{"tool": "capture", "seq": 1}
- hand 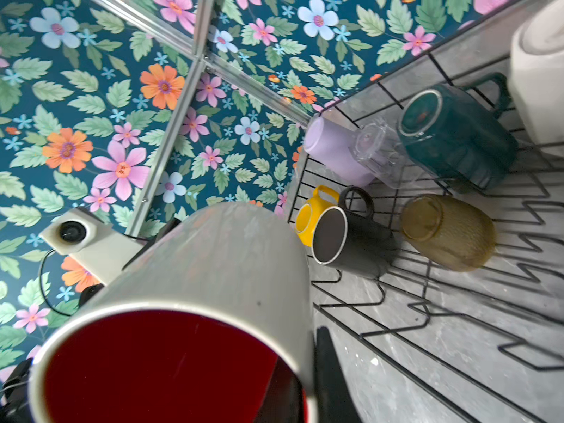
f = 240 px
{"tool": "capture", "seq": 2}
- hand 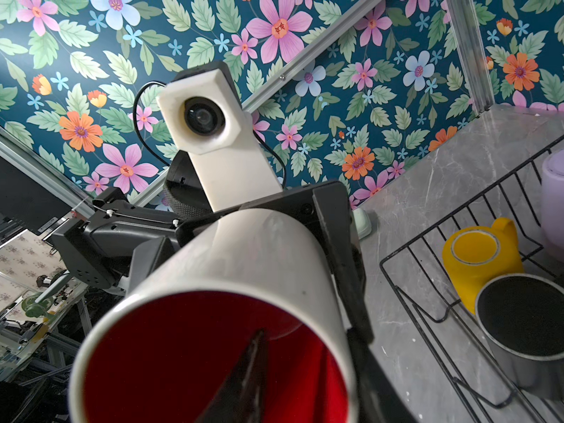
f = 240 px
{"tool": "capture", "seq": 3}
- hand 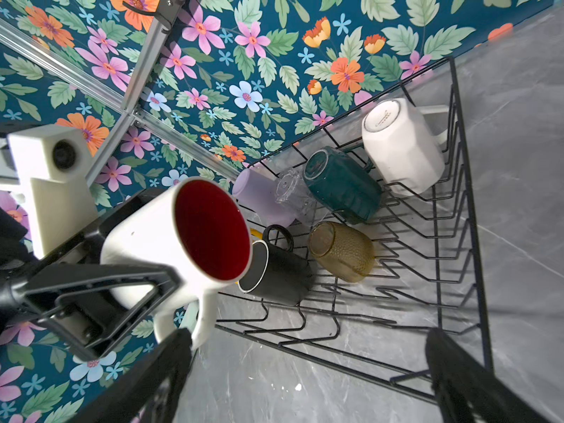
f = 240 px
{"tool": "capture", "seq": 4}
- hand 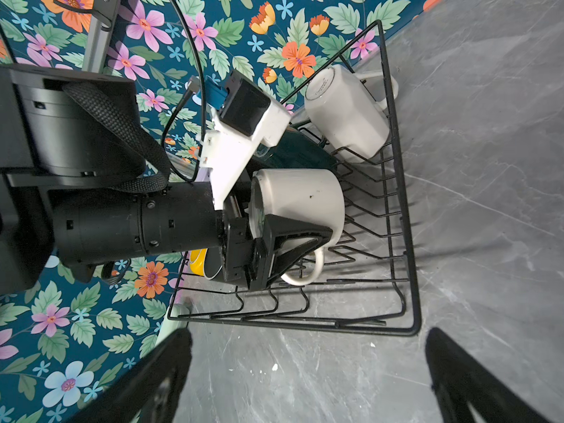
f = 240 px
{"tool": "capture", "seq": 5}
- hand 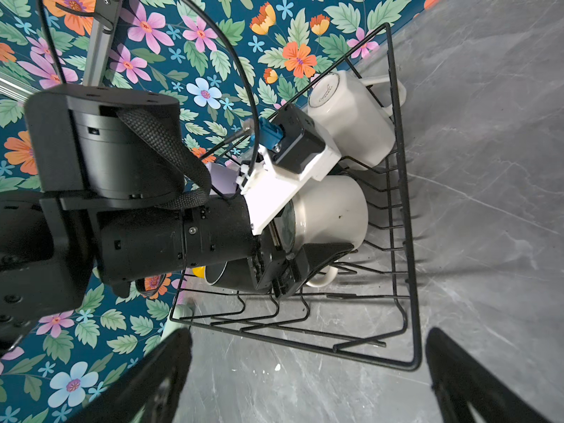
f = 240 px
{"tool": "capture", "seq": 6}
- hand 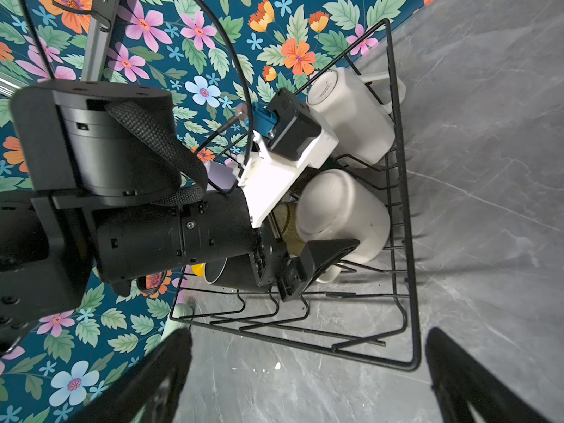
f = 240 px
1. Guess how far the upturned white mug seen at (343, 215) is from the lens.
Approximately 22.9 cm.
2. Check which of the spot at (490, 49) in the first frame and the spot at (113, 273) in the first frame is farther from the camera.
The spot at (490, 49) in the first frame is farther.
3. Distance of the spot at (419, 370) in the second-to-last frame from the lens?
The camera is 22.9 cm from the spot at (419, 370) in the second-to-last frame.
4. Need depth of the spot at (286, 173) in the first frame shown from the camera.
89.0 cm or so.
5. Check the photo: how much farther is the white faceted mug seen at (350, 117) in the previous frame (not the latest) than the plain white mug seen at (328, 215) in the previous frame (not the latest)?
Estimated 5.6 cm.
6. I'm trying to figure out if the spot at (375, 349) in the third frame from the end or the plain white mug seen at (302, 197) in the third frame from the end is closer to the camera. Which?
I'd say the plain white mug seen at (302, 197) in the third frame from the end.
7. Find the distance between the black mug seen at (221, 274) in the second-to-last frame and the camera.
I'd say 36.3 cm.
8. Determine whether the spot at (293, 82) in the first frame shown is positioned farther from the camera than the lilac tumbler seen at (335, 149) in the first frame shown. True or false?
True.
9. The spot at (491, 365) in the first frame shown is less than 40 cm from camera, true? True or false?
True.
